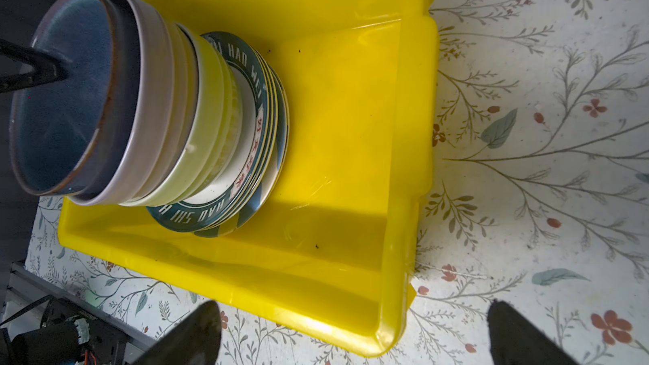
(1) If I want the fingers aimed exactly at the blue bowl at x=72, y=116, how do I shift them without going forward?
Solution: 22.9 cm to the left, 1.9 cm up
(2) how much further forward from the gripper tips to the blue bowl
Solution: approximately 15.4 cm
